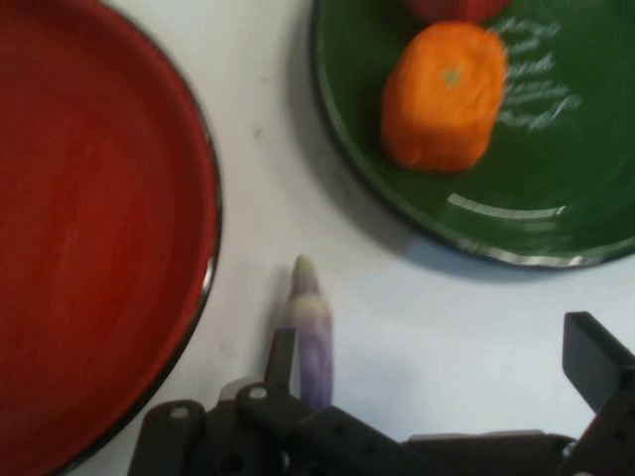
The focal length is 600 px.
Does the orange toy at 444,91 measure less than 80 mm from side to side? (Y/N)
Y.

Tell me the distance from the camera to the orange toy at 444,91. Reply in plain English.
The orange toy at 444,91 sits 272 mm from the camera.

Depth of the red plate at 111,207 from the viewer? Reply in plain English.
The estimated depth of the red plate at 111,207 from the camera is 292 mm.

